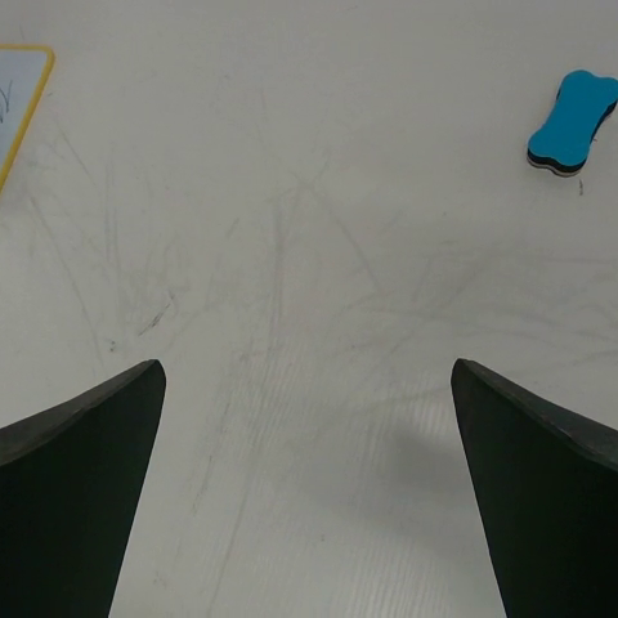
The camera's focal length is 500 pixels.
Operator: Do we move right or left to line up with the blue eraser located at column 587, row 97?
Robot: Confirmed: right.
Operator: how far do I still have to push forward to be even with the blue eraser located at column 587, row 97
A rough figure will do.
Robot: Approximately 26 centimetres.
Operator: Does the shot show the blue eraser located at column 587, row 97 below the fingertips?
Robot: No.
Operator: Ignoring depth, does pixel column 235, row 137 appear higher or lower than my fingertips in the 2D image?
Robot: In the 2D image, pixel column 235, row 137 appears higher than the fingertips.
